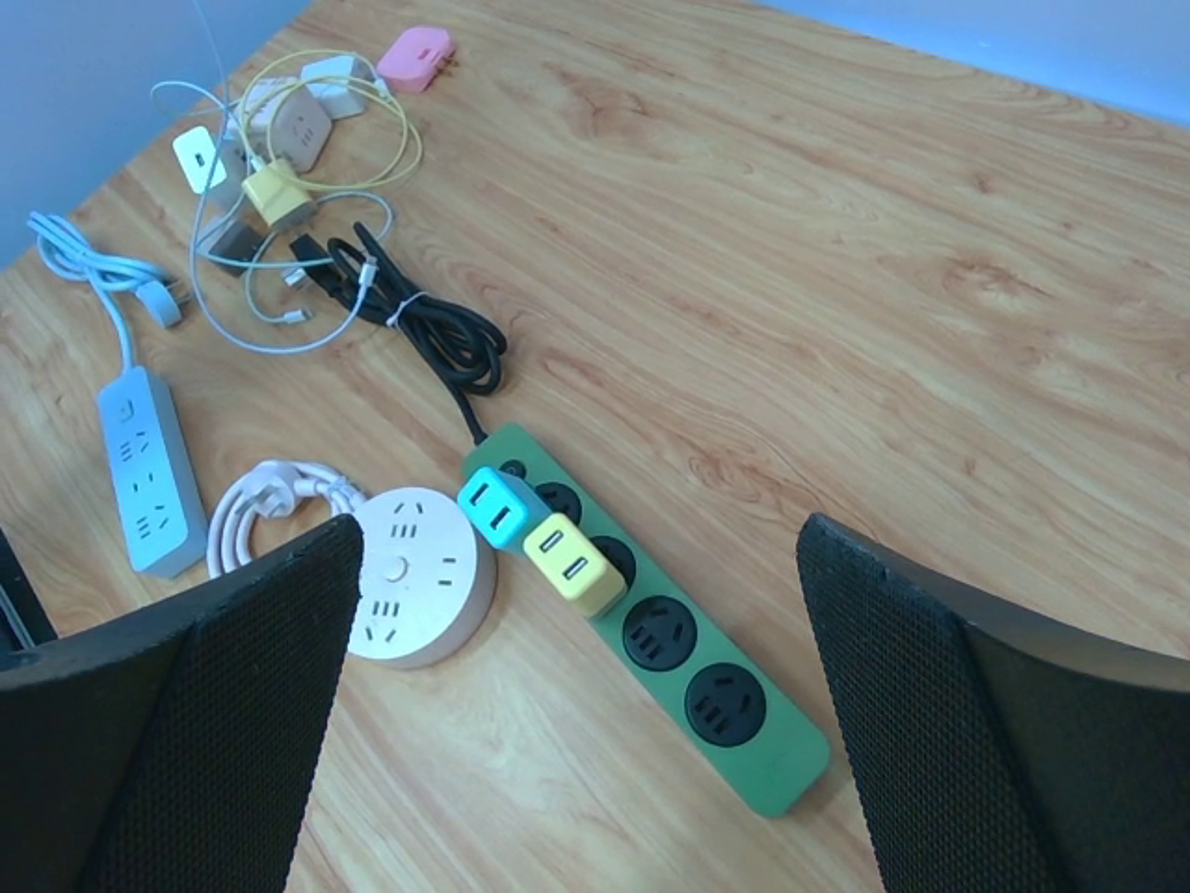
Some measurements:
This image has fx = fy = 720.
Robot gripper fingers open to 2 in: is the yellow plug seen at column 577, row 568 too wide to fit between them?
no

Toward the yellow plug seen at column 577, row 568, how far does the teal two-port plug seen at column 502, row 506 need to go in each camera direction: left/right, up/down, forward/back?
right 1.4 in; down 1.0 in; back 0.8 in

